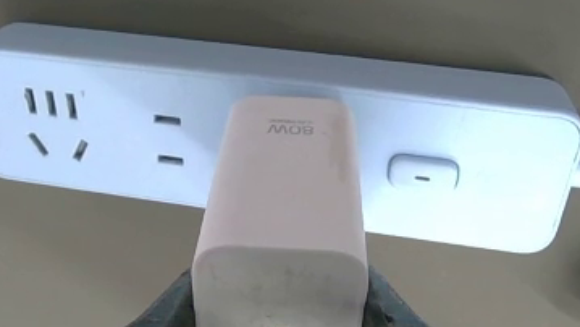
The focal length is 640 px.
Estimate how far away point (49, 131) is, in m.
0.19
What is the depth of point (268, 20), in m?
0.18
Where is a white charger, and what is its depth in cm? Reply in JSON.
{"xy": [281, 269], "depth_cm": 11.0}
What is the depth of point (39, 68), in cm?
17.5
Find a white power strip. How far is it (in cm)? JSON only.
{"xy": [467, 152], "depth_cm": 16.4}
